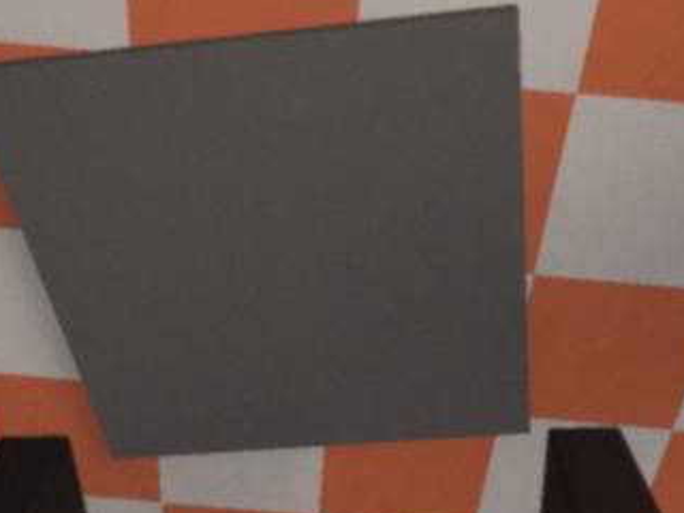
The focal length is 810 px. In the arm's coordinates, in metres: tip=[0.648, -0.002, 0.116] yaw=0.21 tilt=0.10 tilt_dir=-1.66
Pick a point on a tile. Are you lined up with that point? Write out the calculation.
Tile: at (278, 229)
Where the gripper would land: (331, 310)
Error right in the image ≈ -0.009 m
Error up in the image ≈ 0.017 m
Image right, in the arm's axes = (cos(yaw), sin(yaw)) = (cos(0.21), sin(0.21)) = (0.978, 0.208)
Image up, in the arm's axes = (-sin(yaw), cos(yaw)) = (-0.208, 0.978)
Move = error right × image right + error up × image up = -0.009 × (0.978, 0.208) + 0.017 × (-0.208, 0.978) = (-0.012, 0.015) m
New position = tip + move = (0.648, -0.002) + (-0.012, 0.015) = (0.636, 0.013) m
Length of the move = √((-0.012)² + 0.015²) = 0.019 m
Lined up (within 0.02 m)? 0.019 < 0.02, so yes
